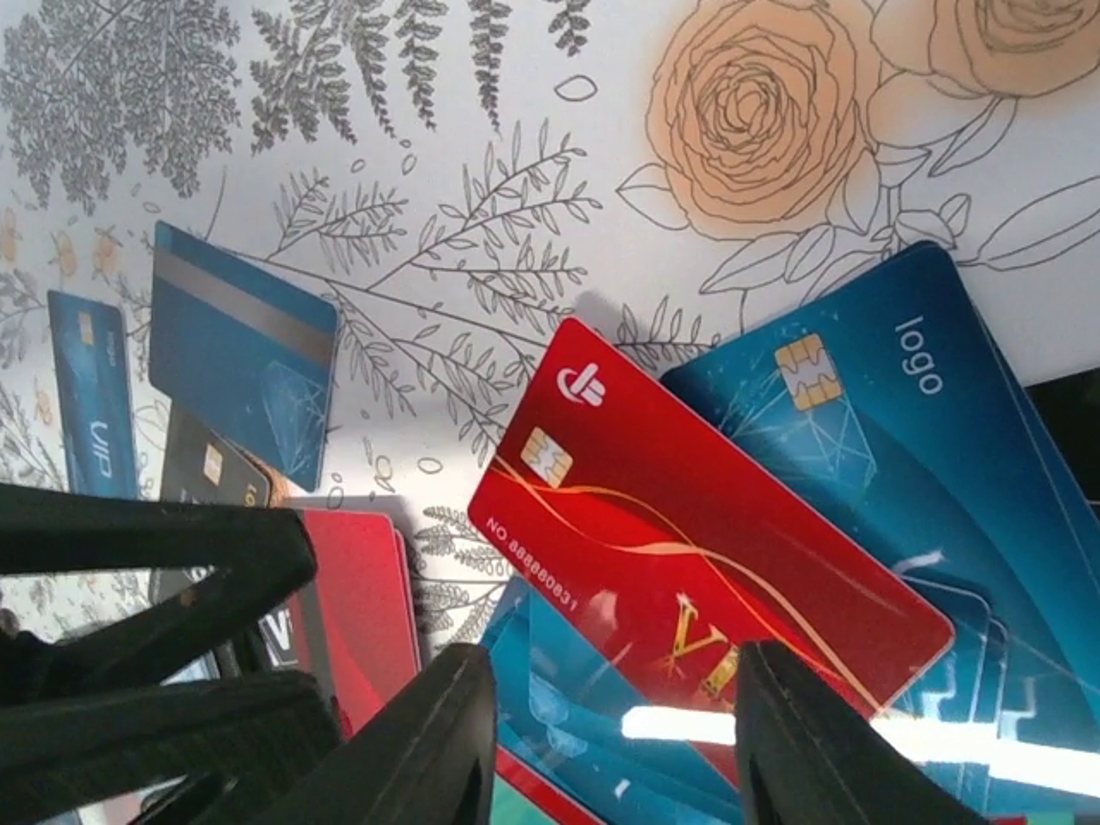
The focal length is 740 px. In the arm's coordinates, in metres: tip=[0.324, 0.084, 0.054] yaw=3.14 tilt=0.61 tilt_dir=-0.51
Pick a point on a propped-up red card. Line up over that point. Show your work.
Propped-up red card: pixel (684, 559)
Spot straight below the gripper: (748, 580)
Offset right in the picture ≈ -0.013 m
Offset up in the picture ≈ 0.002 m
Picture right, in the arm's axes = (cos(yaw), sin(yaw)) = (cos(3.14), sin(3.14)) = (-1.000, 0.002)
Picture up, in the arm's axes = (-sin(yaw), cos(yaw)) = (-0.002, -1.000)
Move = offset right × picture right + offset up × picture up = -0.013 × (-1.000, 0.002) + 0.002 × (-0.002, -1.000) = (0.013, -0.002) m
Target = tip + move = (0.324, 0.084) + (0.013, -0.002) = (0.337, 0.082) m
Distance to move = √(0.013² + (-0.002)²) = 0.013 m
Lined up to begin with (within 0.02 m)? 0.013 < 0.02, so yes
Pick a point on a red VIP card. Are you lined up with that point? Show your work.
Red VIP card: pixel (366, 666)
Spot straight below the gripper: (748, 580)
Offset right in the picture ≈ -0.108 m
Offset up in the picture ≈ -0.046 m
Picture right, in the arm's axes = (cos(yaw), sin(yaw)) = (cos(3.14), sin(3.14)) = (-1.000, 0.002)
Picture up, in the arm's axes = (-sin(yaw), cos(yaw)) = (-0.002, -1.000)
Move = offset right × picture right + offset up × picture up = -0.108 × (-1.000, 0.002) + (-0.046) × (-0.002, -1.000) = (0.108, 0.046) m
Target = tip + move = (0.324, 0.084) + (0.108, 0.046) = (0.432, 0.130) m
Distance to move = √(0.108² + 0.046²) = 0.117 m
Lined up (within 0.02 m)? 0.117 ≥ 0.02, so no
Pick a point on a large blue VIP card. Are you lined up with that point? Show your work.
Large blue VIP card: pixel (244, 334)
Spot straight below the gripper: (748, 580)
Offset right in the picture ≈ -0.151 m
Offset up in the picture ≈ 0.041 m
Picture right, in the arm's axes = (cos(yaw), sin(yaw)) = (cos(3.14), sin(3.14)) = (-1.000, 0.002)
Picture up, in the arm's axes = (-sin(yaw), cos(yaw)) = (-0.002, -1.000)
Move = offset right × picture right + offset up × picture up = -0.151 × (-1.000, 0.002) + 0.041 × (-0.002, -1.000) = (0.151, -0.041) m
Target = tip + move = (0.324, 0.084) + (0.151, -0.041) = (0.475, 0.043) m
Distance to move = √(0.151² + (-0.041)²) = 0.156 m
Lined up (within 0.02 m)? 0.156 ≥ 0.02, so no
